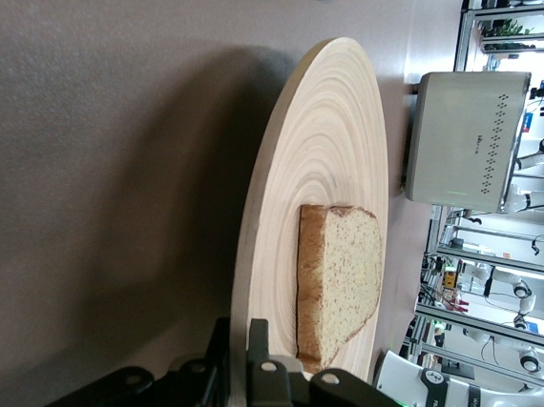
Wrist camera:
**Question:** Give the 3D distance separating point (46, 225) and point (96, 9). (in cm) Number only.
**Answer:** 7.9

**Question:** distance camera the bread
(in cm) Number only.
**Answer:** 27.2

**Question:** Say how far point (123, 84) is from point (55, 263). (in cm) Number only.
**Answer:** 7.3

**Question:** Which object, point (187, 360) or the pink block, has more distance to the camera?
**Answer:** no pink block visible

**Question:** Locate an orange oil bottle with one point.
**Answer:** orange oil bottle not found

